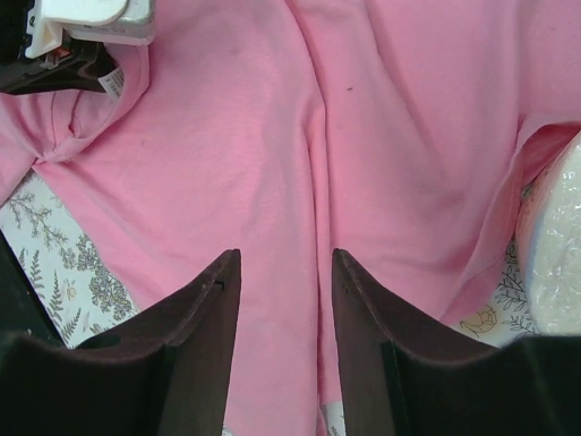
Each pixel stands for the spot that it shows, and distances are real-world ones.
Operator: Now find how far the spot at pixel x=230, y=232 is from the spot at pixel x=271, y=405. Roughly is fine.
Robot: Approx. 115mm
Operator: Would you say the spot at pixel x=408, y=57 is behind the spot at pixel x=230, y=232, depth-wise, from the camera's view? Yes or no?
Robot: No
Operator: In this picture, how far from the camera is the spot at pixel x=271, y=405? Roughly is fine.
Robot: Approx. 283mm
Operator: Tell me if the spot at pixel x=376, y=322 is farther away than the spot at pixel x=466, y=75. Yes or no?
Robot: No
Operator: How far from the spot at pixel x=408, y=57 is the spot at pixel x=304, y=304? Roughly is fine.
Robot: Approx. 157mm
